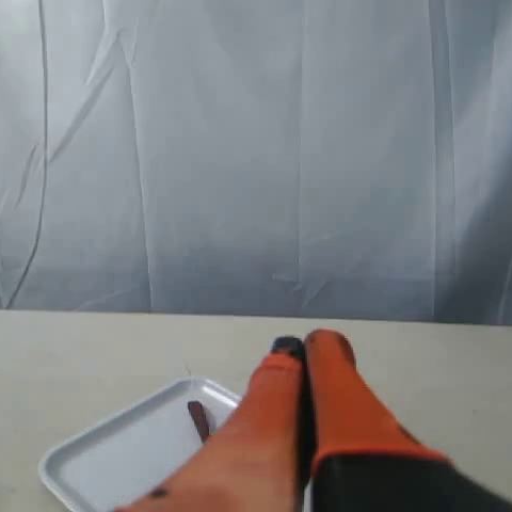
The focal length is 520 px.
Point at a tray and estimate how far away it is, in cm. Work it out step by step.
Location: (122, 454)
Edge pixels: (55, 494), (239, 395)
Size in the image = √((239 − 55)² + (494 − 395)²) = 209 px
Real size ≈ 19.3 cm
Depth = focal length × real size / size in the image = 520 × 19.3 / 209 = 48.0 cm
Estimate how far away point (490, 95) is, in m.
0.768
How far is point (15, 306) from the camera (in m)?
0.913
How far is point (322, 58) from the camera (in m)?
0.757
